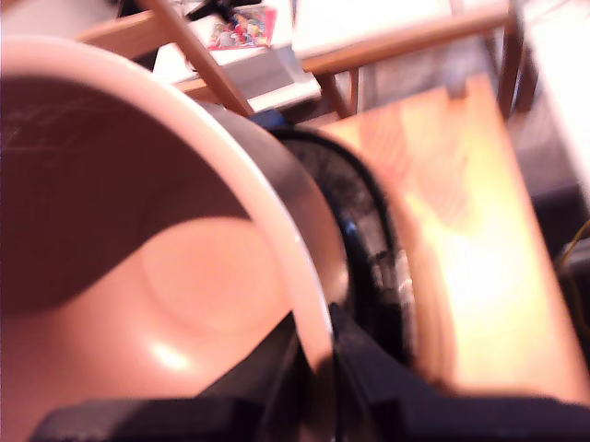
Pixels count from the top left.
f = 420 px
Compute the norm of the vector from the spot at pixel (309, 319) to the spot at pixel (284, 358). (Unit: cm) 1.1 cm
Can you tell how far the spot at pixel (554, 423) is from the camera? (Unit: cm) 5.2 cm
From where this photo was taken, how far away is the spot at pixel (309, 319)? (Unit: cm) 10.0 cm
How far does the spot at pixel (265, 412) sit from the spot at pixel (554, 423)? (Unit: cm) 4.5 cm
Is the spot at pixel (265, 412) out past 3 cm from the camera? Yes
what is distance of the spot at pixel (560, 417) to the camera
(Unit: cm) 5.3 cm
